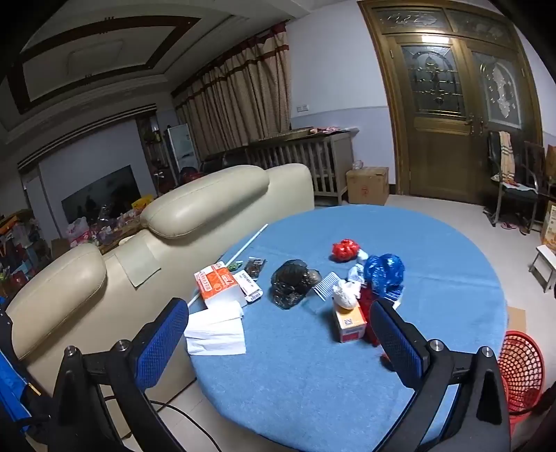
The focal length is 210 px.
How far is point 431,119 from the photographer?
1.65 meters

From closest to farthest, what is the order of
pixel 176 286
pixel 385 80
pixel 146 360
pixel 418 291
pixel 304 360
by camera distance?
1. pixel 146 360
2. pixel 304 360
3. pixel 418 291
4. pixel 176 286
5. pixel 385 80

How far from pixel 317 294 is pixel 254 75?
10.295 feet

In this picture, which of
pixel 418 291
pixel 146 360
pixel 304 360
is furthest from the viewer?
pixel 418 291

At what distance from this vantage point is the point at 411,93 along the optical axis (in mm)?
1623

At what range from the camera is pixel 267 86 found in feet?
8.10

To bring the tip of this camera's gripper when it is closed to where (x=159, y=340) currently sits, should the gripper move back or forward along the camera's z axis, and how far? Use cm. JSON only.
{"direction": "back", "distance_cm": 5.6}

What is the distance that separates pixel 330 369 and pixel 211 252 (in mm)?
511

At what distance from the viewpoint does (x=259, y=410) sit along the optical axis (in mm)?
246

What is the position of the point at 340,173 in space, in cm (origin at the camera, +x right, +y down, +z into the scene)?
(67.1, -68.9, 212.6)

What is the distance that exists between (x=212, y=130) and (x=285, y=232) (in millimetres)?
3418

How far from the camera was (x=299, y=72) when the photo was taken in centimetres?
218.4

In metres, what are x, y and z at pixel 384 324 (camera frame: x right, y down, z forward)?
(0.052, 0.042, 0.089)

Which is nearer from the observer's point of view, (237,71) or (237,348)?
(237,348)

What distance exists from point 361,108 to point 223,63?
2282 millimetres

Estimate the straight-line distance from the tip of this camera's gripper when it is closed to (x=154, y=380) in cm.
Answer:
8.8

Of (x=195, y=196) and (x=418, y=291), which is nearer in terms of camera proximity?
(x=418, y=291)

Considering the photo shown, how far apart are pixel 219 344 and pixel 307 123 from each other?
283.9 cm

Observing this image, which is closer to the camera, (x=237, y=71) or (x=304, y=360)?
(x=304, y=360)

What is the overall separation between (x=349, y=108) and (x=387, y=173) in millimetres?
915

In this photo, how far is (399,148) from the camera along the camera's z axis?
2.05 m

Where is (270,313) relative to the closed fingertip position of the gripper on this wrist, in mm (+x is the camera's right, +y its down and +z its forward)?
(-12, 123, 302)

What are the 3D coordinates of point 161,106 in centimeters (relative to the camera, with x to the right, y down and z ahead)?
(-231.4, -265.6, 321.4)

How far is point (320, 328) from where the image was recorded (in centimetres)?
37.1

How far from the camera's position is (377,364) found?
0.27 metres

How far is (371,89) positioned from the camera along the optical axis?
1.85m

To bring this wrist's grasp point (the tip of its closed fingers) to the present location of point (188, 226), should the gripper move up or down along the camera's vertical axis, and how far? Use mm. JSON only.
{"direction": "up", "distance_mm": 70}
